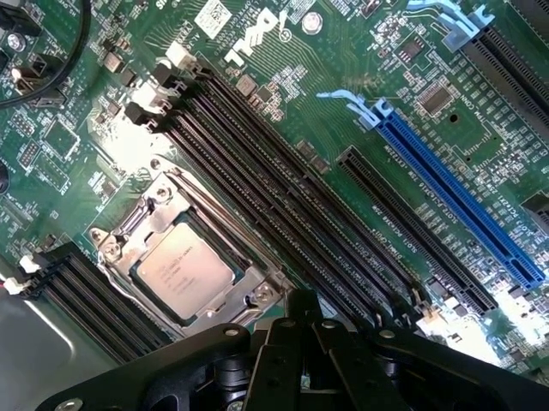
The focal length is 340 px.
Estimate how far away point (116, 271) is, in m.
0.182
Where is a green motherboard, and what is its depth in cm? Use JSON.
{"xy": [282, 78], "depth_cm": 14.1}
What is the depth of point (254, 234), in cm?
16.0
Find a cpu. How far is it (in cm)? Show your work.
Location: (184, 271)
Endpoints: (155, 244), (212, 301)
Size in the image = sqrt((212 - 155)^2 + (301 - 244)^2) = 81 px
Actual size ≈ 4.0 cm
Distance = focal length * actual size / size in the image = 340 * 4.0 / 81 = 16.8 cm
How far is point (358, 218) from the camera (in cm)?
15.0
